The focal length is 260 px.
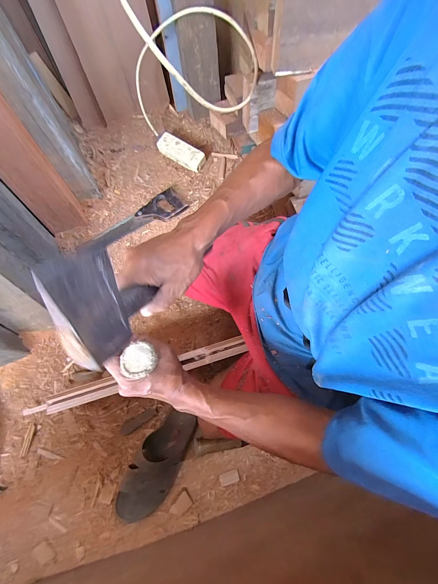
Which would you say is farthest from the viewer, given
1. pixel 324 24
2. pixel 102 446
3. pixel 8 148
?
pixel 102 446

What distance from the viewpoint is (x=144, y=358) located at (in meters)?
0.351

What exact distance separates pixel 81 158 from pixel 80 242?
238mm

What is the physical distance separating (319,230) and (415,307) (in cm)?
15.9

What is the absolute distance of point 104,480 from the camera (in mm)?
678

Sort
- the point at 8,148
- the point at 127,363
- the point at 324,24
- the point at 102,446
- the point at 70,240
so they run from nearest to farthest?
the point at 127,363, the point at 324,24, the point at 8,148, the point at 102,446, the point at 70,240

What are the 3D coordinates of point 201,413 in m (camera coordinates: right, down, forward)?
(-0.025, 0.175, 0.374)

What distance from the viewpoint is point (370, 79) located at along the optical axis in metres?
0.229

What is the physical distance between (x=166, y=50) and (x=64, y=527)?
1323 mm

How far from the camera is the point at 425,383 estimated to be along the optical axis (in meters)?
0.212

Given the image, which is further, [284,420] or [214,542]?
[214,542]

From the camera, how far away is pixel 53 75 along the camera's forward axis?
0.751 meters

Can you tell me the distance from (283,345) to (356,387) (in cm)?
18.4

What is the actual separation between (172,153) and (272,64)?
387mm

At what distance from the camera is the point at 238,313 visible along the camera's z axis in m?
0.573

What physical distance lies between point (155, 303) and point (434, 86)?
32.1cm

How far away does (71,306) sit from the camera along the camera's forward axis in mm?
230

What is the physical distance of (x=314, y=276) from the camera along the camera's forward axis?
324 mm

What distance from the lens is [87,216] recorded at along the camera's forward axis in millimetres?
802

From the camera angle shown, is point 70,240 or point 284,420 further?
point 70,240

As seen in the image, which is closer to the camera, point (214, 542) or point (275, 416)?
point (275, 416)

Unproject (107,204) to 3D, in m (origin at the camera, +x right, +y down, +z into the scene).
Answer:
(-0.345, -0.272, 0.811)

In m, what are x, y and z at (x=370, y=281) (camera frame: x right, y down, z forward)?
(0.161, -0.011, 0.277)
